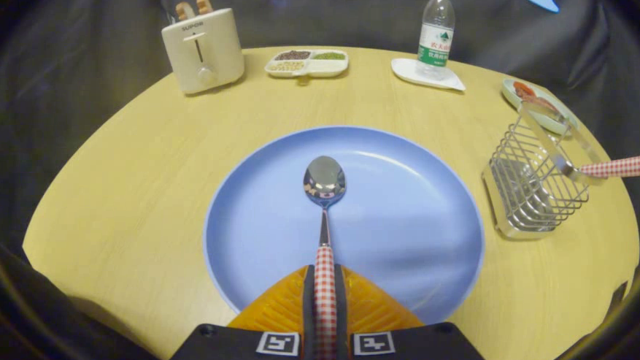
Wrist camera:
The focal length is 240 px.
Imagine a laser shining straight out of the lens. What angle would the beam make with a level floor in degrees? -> 51°
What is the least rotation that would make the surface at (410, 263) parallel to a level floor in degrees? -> 8°
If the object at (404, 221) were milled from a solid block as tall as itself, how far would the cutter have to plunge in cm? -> 2.5 centimeters
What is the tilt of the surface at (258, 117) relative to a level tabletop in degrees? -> 0°
